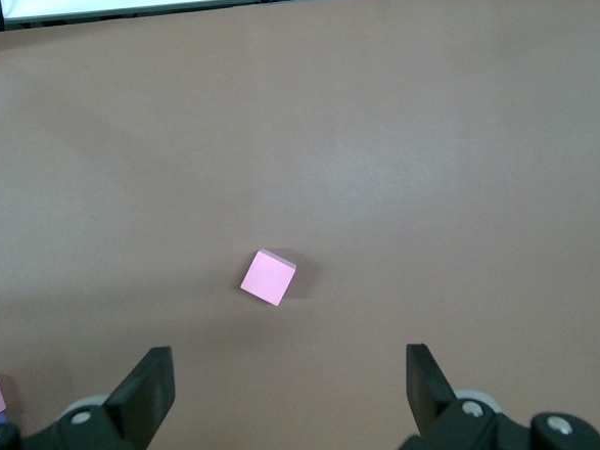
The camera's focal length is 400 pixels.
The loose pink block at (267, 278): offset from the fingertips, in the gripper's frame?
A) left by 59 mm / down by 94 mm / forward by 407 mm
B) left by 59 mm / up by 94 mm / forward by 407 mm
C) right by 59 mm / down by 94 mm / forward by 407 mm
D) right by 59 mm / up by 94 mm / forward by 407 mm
A) left by 59 mm / down by 94 mm / forward by 407 mm

